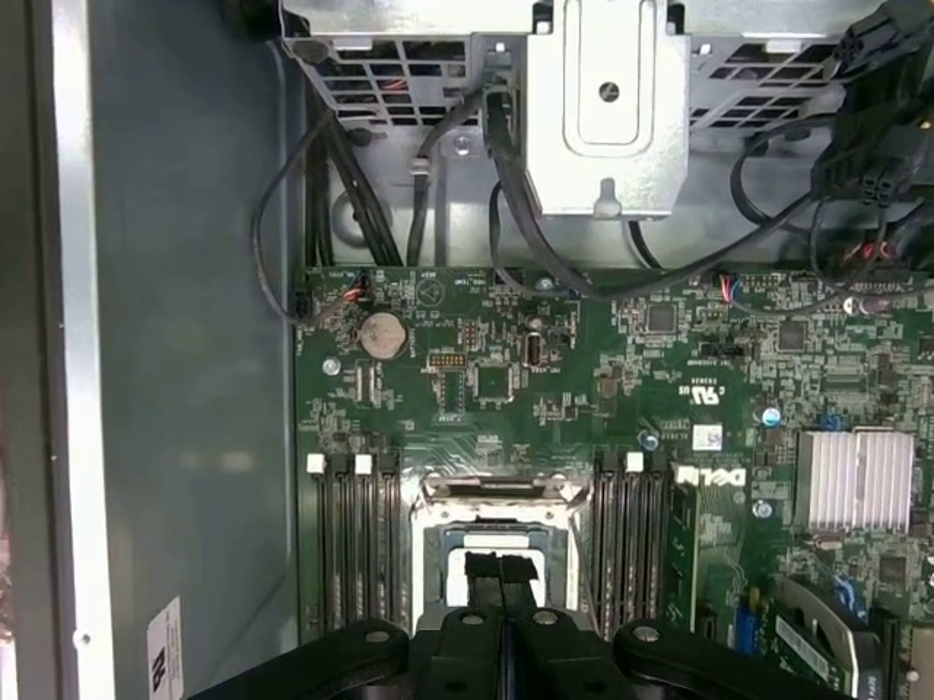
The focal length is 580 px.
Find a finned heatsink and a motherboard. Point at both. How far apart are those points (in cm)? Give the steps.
Finned heatsink: at (854, 474), depth ≈ 25.4 cm
Motherboard: at (695, 463), depth ≈ 26.4 cm
Offset across the image ≈ 6.8 cm
Depth offset = 26.4 - 25.4 = 1.0 cm
Total distance = √(offset across the image² + depth offset²) = √(6.8² + 1.0²) = 6.9 cm
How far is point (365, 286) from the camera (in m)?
0.247
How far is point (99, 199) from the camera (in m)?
0.111
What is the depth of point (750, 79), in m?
0.204
